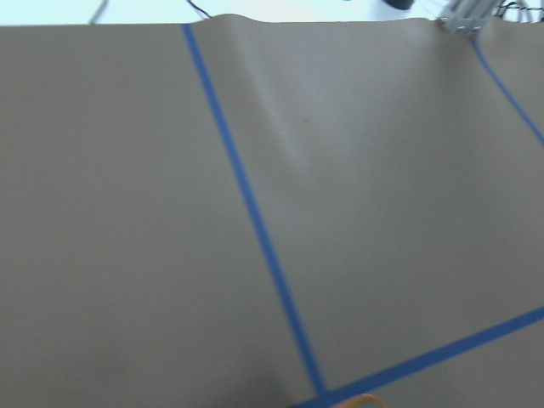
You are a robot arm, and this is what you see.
<question>How far away from the viewer does the point at (x=519, y=313) sit in cm? No need to be exact. Number only.</question>
<answer>36</answer>
<question>How far away from the viewer does the point at (x=538, y=32) sit in cm? No need to be exact. Number only.</question>
<answer>63</answer>
<question>How far away from the viewer does the point at (x=56, y=298) sit in cm? No need to be exact. Number only.</question>
<answer>28</answer>
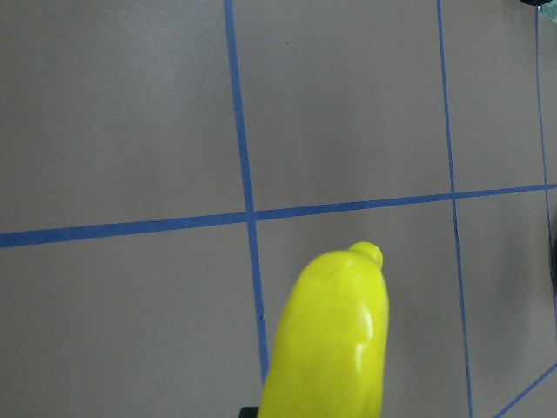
<question>How far away from the viewer does the point at (x=27, y=187) sit in cm? No need to be exact. Number only.</question>
<answer>29</answer>
<question>How far away from the viewer does the point at (x=407, y=258) sit in cm? No need to be exact. Number only.</question>
<answer>57</answer>
<question>How far away from the viewer does the point at (x=330, y=306) sit in cm? No need to be exact. Number only.</question>
<answer>14</answer>
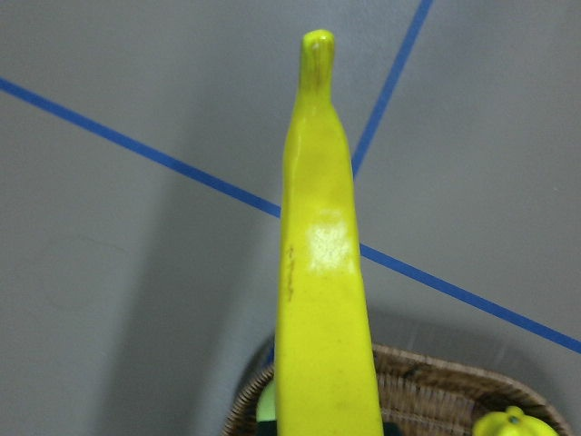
<question>How far away from the viewer does the point at (x=353, y=16) sit in cm? No need to be exact. Number only.</question>
<answer>38</answer>
<question>How far away from the viewer does the point at (x=39, y=189) sit in cm? No need to be exact. Number only.</question>
<answer>39</answer>
<question>How far away from the viewer does the point at (x=484, y=411) sit in cm? No need to be exact. Number only.</question>
<answer>37</answer>
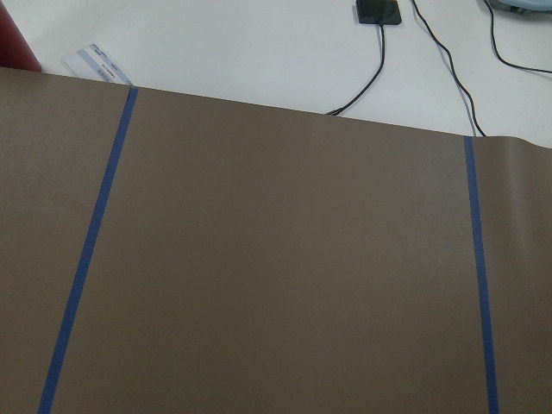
<question>How far away from the viewer does the point at (x=176, y=254) sit in cm? No need to be exact. Number only.</question>
<answer>40</answer>
<question>How far away from the viewer does the point at (x=516, y=291) sit in cm? No need to be exact. Number only.</question>
<answer>42</answer>
<question>How far away from the viewer does the point at (x=78, y=237) sit in cm? No need to be exact. Number only.</question>
<answer>39</answer>
